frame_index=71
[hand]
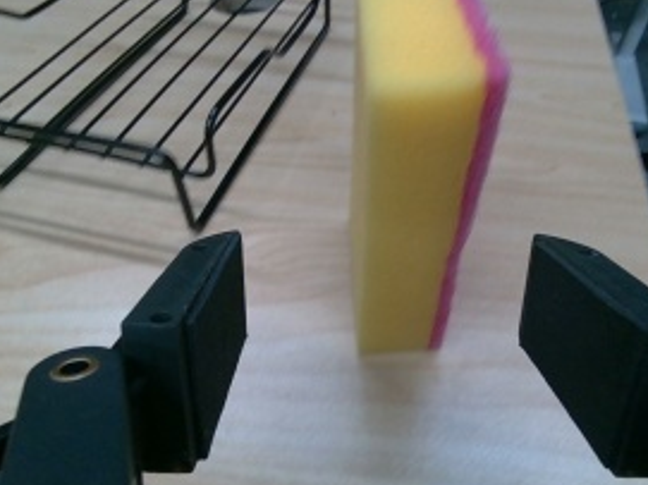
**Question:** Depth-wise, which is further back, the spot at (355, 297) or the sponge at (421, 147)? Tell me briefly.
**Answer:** My answer is the spot at (355, 297).

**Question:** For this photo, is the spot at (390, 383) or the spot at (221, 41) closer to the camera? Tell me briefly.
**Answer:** The spot at (390, 383) is nearer the lens.

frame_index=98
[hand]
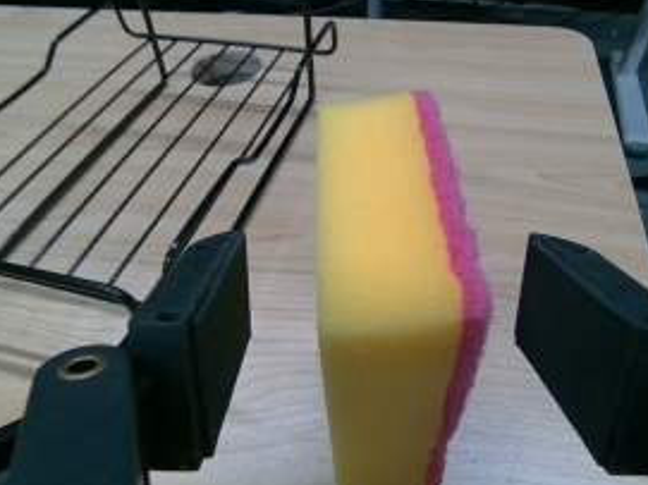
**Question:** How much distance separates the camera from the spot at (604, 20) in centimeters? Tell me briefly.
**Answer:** I'd estimate 172 centimeters.

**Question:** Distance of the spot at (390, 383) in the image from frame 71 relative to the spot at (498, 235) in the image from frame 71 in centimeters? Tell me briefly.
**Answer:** About 8 centimeters.

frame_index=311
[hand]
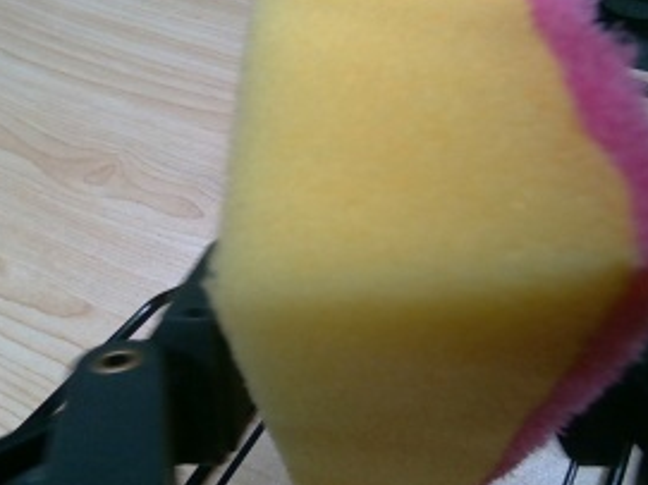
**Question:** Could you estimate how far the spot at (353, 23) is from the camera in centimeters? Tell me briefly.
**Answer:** Roughly 5 centimeters.

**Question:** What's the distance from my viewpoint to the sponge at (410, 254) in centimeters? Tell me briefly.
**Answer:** About 3 centimeters.

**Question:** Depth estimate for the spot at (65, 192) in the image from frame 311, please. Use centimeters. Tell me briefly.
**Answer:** Around 24 centimeters.

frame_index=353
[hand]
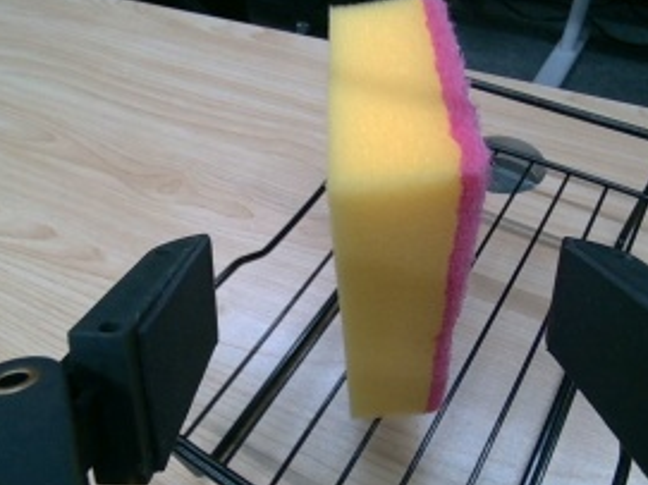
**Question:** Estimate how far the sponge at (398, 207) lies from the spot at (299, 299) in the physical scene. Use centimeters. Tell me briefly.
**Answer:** 16 centimeters or so.

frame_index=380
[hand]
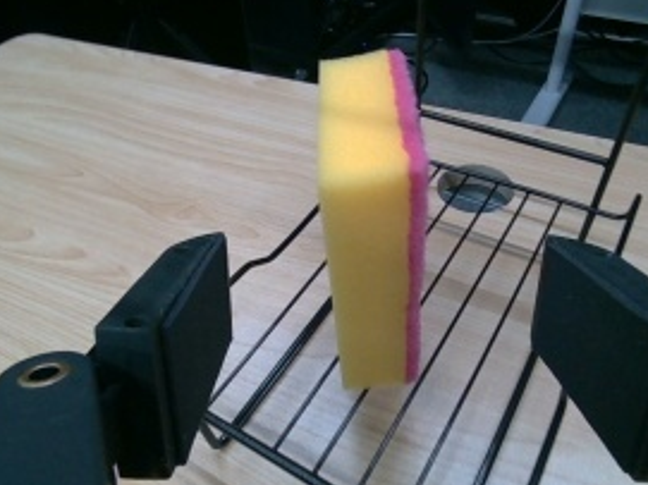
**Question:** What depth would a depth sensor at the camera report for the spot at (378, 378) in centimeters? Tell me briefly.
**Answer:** Estimated at 20 centimeters.

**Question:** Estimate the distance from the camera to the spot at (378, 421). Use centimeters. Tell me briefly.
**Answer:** 24 centimeters from the camera.

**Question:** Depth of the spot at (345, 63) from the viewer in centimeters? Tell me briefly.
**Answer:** Roughly 18 centimeters from the viewpoint.

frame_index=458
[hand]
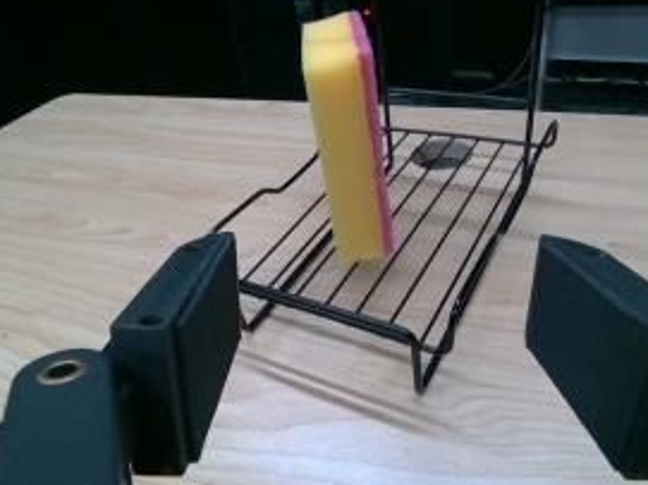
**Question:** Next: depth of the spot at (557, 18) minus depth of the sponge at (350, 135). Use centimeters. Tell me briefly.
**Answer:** by 121 centimeters

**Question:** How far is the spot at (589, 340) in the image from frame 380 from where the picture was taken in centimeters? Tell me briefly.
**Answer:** Looks like 8 centimeters.

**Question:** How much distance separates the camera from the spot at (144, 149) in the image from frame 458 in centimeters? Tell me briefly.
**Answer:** Depth: 54 centimeters.

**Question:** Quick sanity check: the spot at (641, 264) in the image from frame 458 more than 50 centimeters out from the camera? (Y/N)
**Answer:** N.

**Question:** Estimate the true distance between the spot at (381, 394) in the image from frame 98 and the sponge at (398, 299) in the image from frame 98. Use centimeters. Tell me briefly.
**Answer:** The distance is about 2 centimeters.

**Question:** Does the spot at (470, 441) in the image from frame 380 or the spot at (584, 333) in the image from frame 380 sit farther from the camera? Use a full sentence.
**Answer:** The spot at (470, 441) in the image from frame 380 lies farther out.

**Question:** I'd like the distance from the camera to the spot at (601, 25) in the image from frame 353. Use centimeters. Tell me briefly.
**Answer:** 155 centimeters from the camera.

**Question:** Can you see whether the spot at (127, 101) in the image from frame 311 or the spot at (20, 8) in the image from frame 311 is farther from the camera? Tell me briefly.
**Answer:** The spot at (20, 8) in the image from frame 311.

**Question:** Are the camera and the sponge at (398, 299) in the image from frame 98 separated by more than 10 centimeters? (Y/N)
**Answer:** N.

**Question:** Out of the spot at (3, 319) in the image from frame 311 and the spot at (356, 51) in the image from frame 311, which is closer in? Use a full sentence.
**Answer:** The spot at (356, 51) in the image from frame 311 is closer.

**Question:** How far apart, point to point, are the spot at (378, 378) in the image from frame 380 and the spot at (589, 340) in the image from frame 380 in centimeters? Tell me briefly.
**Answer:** My estimate is 13 centimeters.

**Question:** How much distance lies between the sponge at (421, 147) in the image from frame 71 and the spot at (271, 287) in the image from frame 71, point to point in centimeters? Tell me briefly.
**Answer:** Around 11 centimeters.

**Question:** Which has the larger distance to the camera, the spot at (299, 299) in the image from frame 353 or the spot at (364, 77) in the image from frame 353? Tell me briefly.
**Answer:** Probably the spot at (299, 299) in the image from frame 353.

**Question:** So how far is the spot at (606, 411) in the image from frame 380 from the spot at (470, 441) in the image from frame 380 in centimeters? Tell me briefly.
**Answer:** ~16 centimeters

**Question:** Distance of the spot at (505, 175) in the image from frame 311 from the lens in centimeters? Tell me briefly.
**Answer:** Approximately 3 centimeters.

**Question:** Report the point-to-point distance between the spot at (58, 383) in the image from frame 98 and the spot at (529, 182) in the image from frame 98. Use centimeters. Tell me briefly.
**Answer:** Around 25 centimeters, point to point.

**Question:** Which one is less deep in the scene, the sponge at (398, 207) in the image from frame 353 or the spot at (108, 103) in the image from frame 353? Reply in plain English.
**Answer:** The sponge at (398, 207) in the image from frame 353, by the look of it.

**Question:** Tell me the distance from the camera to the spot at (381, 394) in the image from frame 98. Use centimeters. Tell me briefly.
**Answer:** Somewhere near 10 centimeters.

